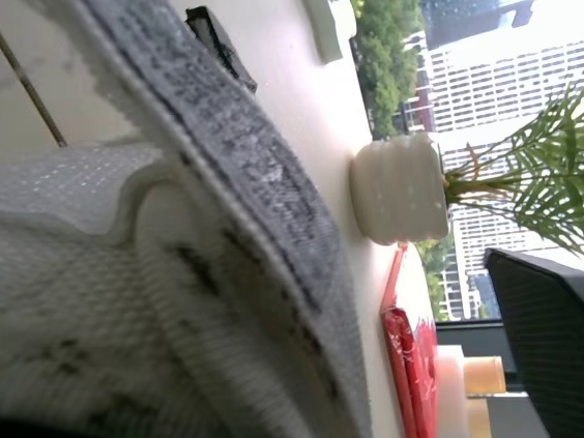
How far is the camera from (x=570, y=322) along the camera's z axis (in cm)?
6.6

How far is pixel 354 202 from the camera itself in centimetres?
36.1

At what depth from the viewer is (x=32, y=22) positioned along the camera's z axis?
103mm

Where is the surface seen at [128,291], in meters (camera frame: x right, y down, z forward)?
(-0.024, 0.011, 0.061)

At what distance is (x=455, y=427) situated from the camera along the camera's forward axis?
511 mm

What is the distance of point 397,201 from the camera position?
1.133 feet

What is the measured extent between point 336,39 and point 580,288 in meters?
0.328

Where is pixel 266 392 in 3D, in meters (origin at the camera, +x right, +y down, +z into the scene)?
(-0.004, 0.027, 0.062)

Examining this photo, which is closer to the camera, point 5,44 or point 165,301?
point 165,301

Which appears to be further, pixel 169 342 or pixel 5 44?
pixel 5 44

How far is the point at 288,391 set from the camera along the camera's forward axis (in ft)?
0.210

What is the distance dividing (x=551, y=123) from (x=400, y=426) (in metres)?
0.296

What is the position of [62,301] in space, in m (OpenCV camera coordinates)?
(-0.034, 0.012, 0.061)

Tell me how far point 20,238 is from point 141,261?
0.069 feet

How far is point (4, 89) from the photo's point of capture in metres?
0.095

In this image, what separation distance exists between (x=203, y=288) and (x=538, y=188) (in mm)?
331

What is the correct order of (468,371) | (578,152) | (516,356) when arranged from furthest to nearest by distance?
(468,371) → (578,152) → (516,356)

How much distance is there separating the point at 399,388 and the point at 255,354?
379 millimetres

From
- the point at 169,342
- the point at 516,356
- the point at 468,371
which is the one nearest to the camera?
the point at 169,342

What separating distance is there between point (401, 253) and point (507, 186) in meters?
0.152

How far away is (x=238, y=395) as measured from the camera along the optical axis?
6.1 cm

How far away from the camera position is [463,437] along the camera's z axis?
0.507 metres

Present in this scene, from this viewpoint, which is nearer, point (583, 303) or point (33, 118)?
point (583, 303)
